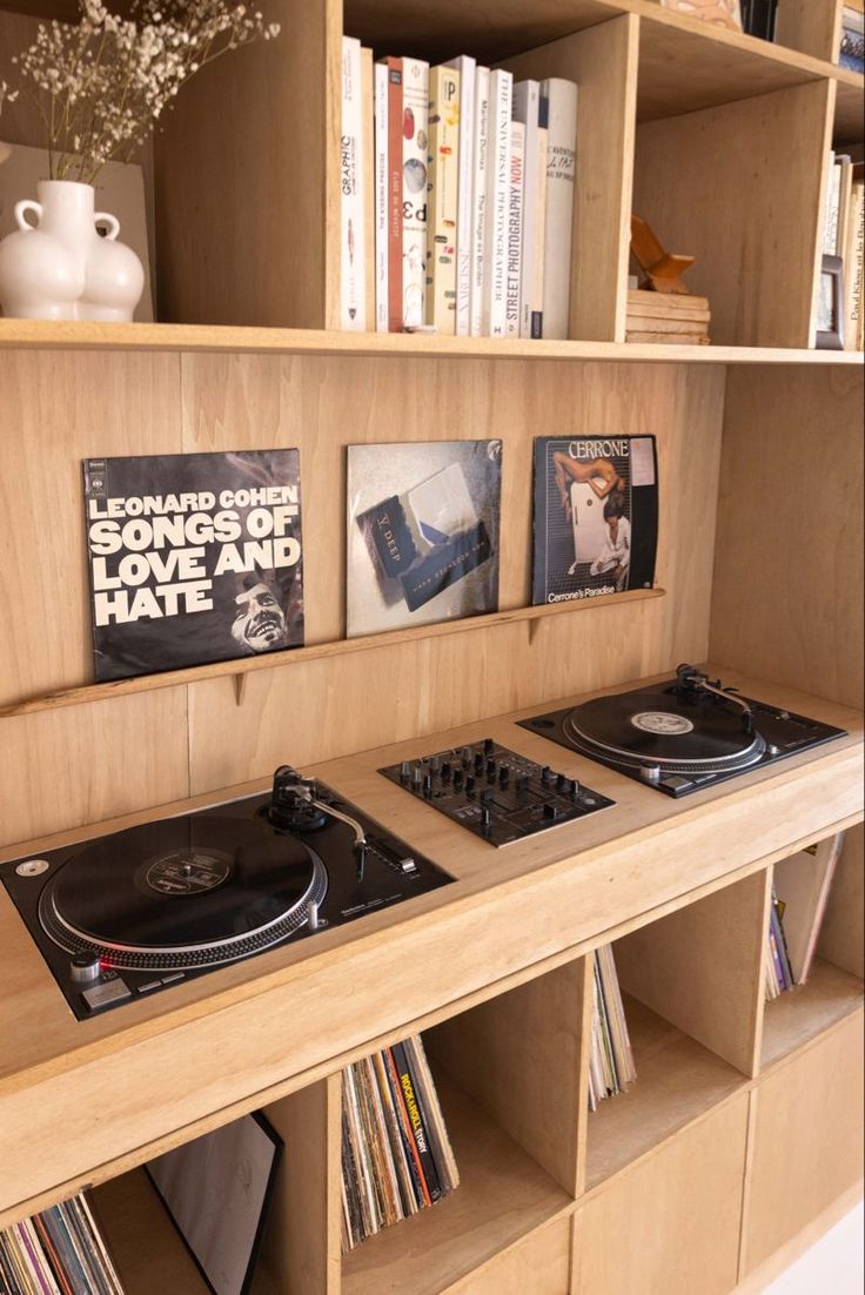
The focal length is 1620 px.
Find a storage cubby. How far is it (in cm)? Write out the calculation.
Location: (684, 1020)
Endpoints: (590, 1189), (757, 873)
Span in the image = √((757 − 590)² + (1189 − 873)²) = 357 px
Physical span ≈ 55.6 cm
Distance from the camera = focal length × physical span / span in the image = 1620 × 55.6 / 357 = 252.3 cm
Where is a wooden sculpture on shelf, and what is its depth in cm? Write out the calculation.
Location: (657, 261)
Endpoints: (631, 216), (685, 294)
Span in the image = √((685 − 631)² + (294 − 216)²) = 95 px
Physical span ≈ 14.1 cm
Distance from the camera = focal length × physical span / span in the image = 1620 × 14.1 / 95 = 240.4 cm
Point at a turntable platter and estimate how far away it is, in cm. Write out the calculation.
Location: (181, 892)
Endpoints: (39, 911), (324, 874)
Span in the image = √((324 − 39)² + (911 − 874)²) = 287 px
Physical span ≈ 35.5 cm
Distance from the camera = focal length × physical span / span in the image = 1620 × 35.5 / 287 = 200.4 cm
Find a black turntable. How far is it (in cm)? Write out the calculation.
Location: (683, 733)
Endpoints: (522, 725), (843, 736)
Span in the image = √((843 − 522)² + (736 − 725)²) = 321 px
Physical span ≈ 49.8 cm
Distance from the camera = focal length × physical span / span in the image = 1620 × 49.8 / 321 = 251.3 cm
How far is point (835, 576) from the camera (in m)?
2.695
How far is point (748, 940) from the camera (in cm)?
247.0
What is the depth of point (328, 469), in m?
2.337
